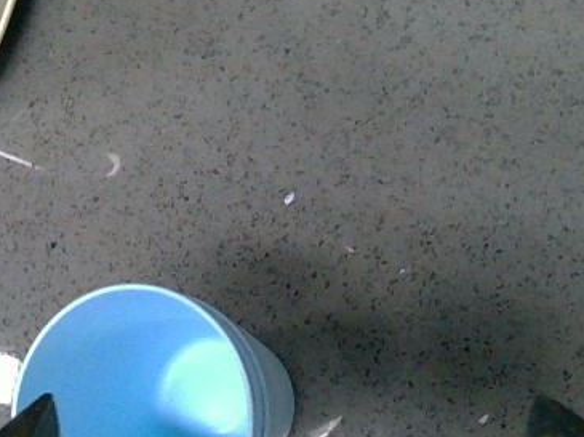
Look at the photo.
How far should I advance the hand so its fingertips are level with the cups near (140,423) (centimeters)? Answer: ~10.8 cm
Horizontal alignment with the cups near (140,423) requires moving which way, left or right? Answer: Left
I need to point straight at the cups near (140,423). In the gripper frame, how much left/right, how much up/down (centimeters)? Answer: Left by 4.2 cm, then down by 10.6 cm
